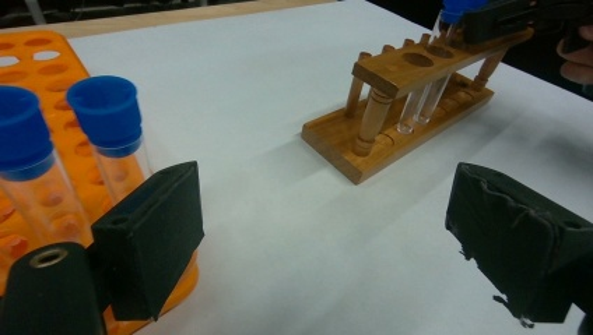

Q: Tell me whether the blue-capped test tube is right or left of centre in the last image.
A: left
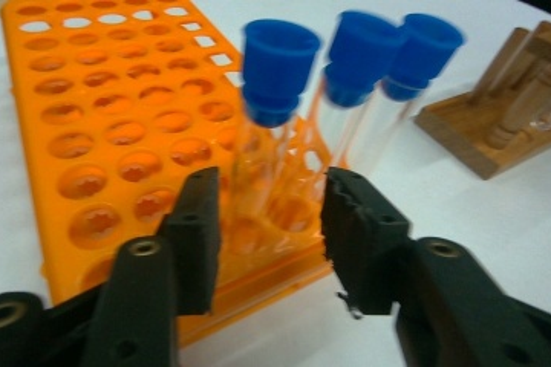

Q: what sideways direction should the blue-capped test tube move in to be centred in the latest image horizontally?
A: left
